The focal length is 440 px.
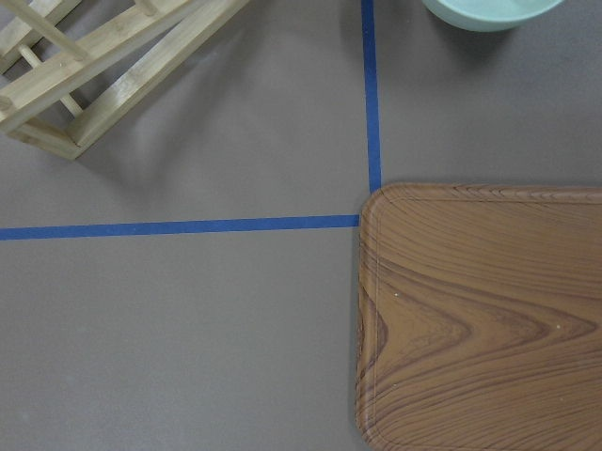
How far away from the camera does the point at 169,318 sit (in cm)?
35.9

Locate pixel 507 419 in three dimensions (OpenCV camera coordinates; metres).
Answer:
(0.154, 0.144, 0.327)

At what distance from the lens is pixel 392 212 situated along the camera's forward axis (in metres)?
0.35

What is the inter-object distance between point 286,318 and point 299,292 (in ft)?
0.08

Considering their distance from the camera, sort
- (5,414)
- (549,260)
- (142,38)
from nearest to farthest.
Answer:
(142,38) → (549,260) → (5,414)

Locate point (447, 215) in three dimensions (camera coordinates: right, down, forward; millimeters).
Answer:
(115, -10, 344)

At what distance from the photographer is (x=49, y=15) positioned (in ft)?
1.18

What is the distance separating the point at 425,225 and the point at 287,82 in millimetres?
163

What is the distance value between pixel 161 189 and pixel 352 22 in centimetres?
21.0

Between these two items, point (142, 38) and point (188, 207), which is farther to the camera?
point (188, 207)

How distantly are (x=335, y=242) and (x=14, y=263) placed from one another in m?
0.27

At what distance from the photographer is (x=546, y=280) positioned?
339mm

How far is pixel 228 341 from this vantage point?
1.170ft

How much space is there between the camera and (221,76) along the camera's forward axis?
14.37 inches

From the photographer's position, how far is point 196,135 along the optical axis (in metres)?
0.36

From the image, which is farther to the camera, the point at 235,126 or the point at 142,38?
the point at 235,126

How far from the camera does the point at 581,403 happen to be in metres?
0.32

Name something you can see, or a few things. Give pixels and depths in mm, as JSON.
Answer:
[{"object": "board", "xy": [479, 320], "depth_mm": 340}]
